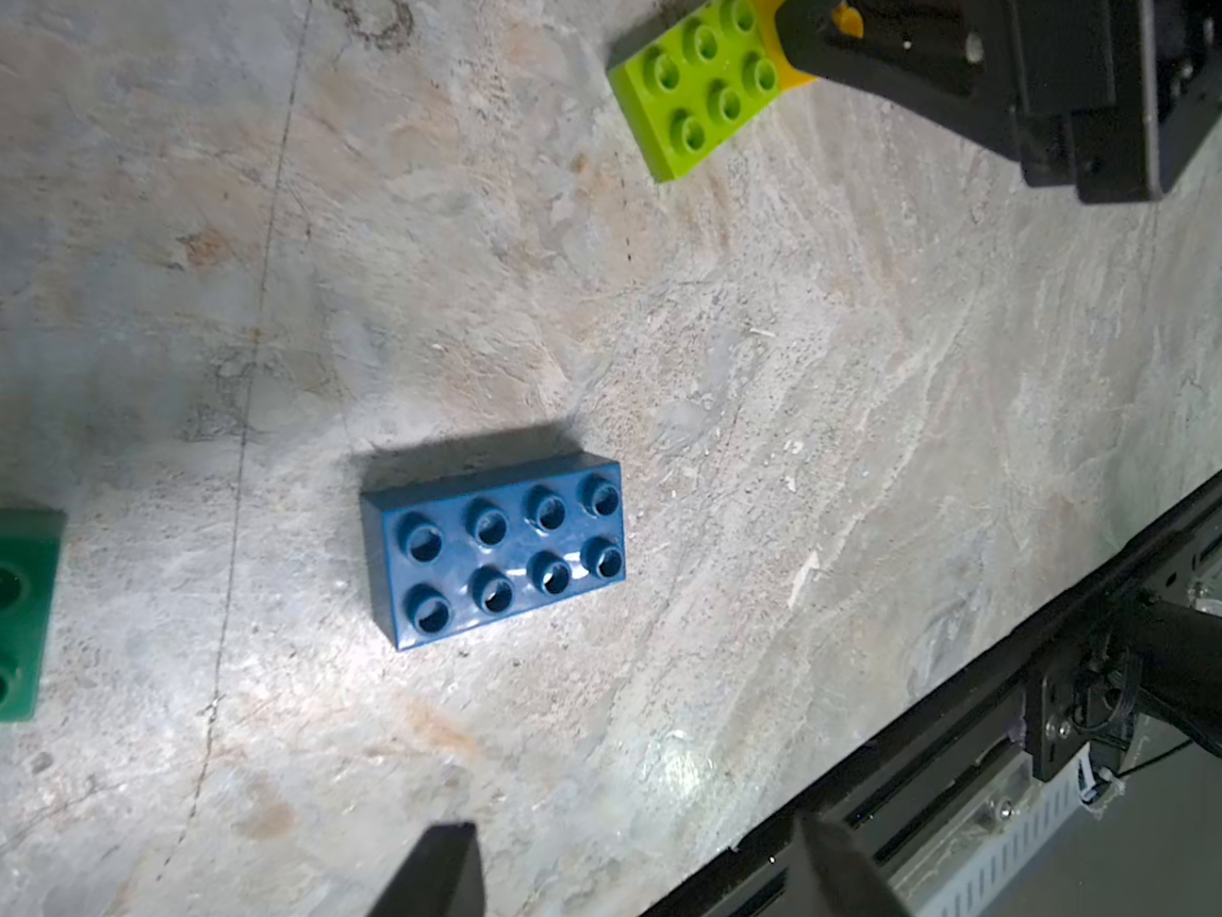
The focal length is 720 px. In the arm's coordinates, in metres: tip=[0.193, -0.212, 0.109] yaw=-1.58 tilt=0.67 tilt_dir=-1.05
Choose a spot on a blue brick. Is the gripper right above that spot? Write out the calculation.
Blue brick: pixel (484, 546)
Going straight down, the gripper lands at: (428, 640)
Gap right in the image ≈ 0.014 m
Gap up in the image ≈ 0.018 m
Image right, in the arm's axes = (cos(yaw), sin(yaw)) = (cos(-1.58), sin(-1.58)) = (-0.009, -1.000)
Image up, in the arm's axes = (-sin(yaw), cos(yaw)) = (1.000, -0.009)
Move = gap right × image right + gap up × image up = 0.014 × (-0.009, -1.000) + 0.018 × (1.000, -0.009) = (0.018, -0.014) m
Target = tip + move = (0.193, -0.212) + (0.018, -0.014) = (0.211, -0.226) m
Distance to move = √(0.018² + (-0.014)²) = 0.023 m
Lined up (within 0.02 m)? 0.023 ≥ 0.02, so no
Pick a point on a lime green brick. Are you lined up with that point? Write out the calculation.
Lime green brick: pixel (696, 84)
Going straight down, the gripper lands at: (428, 640)
Gap right in the image ≈ 0.084 m
Gap up in the image ≈ 0.127 m
Image right, in the arm's axes = (cos(yaw), sin(yaw)) = (cos(-1.58), sin(-1.58)) = (-0.009, -1.000)
Image up, in the arm's axes = (-sin(yaw), cos(yaw)) = (1.000, -0.009)
Move = gap right × image right + gap up × image up = 0.084 × (-0.009, -1.000) + 0.127 × (1.000, -0.009) = (0.126, -0.085) m
Target = tip + move = (0.193, -0.212) + (0.126, -0.085) = (0.319, -0.297) m
Distance to move = √(0.126² + (-0.085)²) = 0.152 m
Lined up (within 0.02 m)? 0.152 ≥ 0.02, so no
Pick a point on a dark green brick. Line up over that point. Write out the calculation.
Dark green brick: pixel (1, 551)
Going straight down, the gripper lands at: (428, 640)
Gap right in the image ≈ -0.070 m
Gap up in the image ≈ 0.031 m
Image right, in the arm's axes = (cos(yaw), sin(yaw)) = (cos(-1.58), sin(-1.58)) = (-0.009, -1.000)
Image up, in the arm's axes = (-sin(yaw), cos(yaw)) = (1.000, -0.009)
Move = gap right × image right + gap up × image up = -0.070 × (-0.009, -1.000) + 0.031 × (1.000, -0.009) = (0.032, 0.070) m
Target = tip + move = (0.193, -0.212) + (0.032, 0.070) = (0.225, -0.142) m
Distance to move = √(0.032² + 0.070²) = 0.077 m
Lined up to begin with (within 0.02 m)? 0.077 ≥ 0.02, so no
